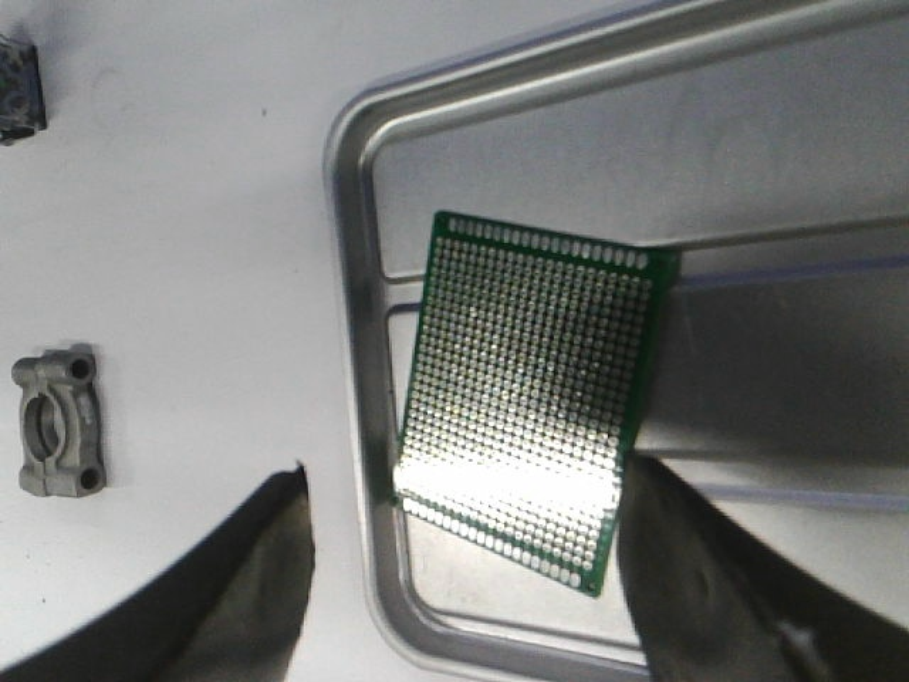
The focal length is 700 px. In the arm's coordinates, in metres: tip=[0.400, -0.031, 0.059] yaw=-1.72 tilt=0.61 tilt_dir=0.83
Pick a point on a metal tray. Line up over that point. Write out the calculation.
Metal tray: pixel (730, 134)
Spot straight below the gripper: (578, 455)
Gap right in the image ≈ 0.033 m
Gap up in the image ≈ 0.068 m
Image right, in the arm's axes = (cos(yaw), sin(yaw)) = (cos(-1.72), sin(-1.72)) = (-0.149, -0.989)
Image up, in the arm's axes = (-sin(yaw), cos(yaw)) = (0.989, -0.149)
Move = gap right × image right + gap up × image up = 0.033 × (-0.149, -0.989) + 0.068 × (0.989, -0.149) = (0.062, -0.043) m
New position = tip + move = (0.400, -0.031) + (0.062, -0.043) = (0.462, -0.074) m
Distance to move = √(0.062² + (-0.043)²) = 0.075 m
Lined up already (within 0.02 m)? 0.075 ≥ 0.02, so no
